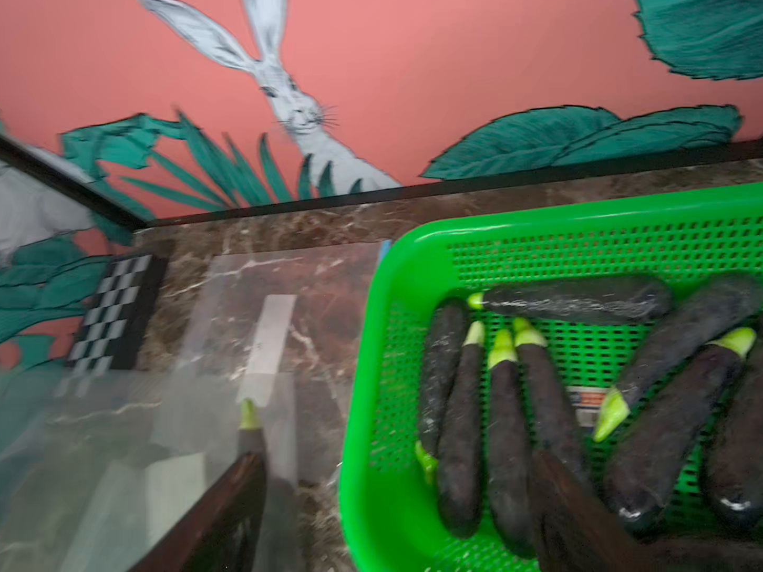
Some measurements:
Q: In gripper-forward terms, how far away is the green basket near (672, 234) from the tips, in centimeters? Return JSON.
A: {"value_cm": 18.7}
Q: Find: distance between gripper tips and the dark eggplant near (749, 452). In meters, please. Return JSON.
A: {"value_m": 0.268}
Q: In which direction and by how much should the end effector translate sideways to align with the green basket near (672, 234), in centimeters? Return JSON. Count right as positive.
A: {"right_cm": 20.9}
